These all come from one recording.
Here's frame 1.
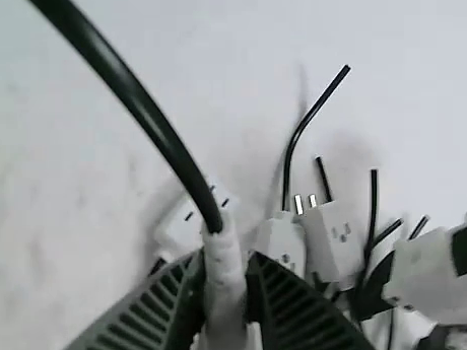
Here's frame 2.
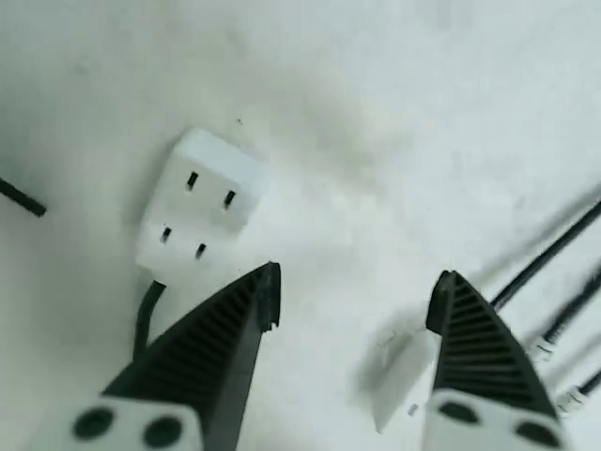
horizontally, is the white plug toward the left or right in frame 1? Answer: Right.
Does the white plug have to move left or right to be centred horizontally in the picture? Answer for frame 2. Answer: Right.
